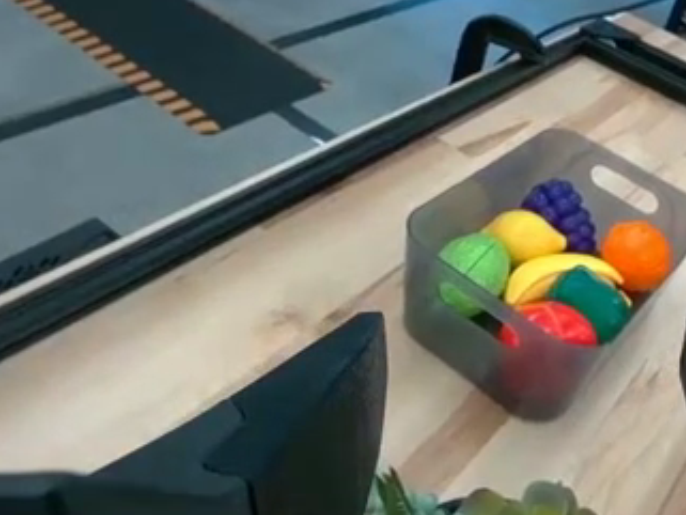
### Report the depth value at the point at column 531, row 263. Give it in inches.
18.3 inches

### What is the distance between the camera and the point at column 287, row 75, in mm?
2369 millimeters

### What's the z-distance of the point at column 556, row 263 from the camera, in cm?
45.9 centimeters

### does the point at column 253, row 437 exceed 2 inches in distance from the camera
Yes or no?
yes

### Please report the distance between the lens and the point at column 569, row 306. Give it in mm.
418 millimeters

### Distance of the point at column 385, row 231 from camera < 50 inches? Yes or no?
yes

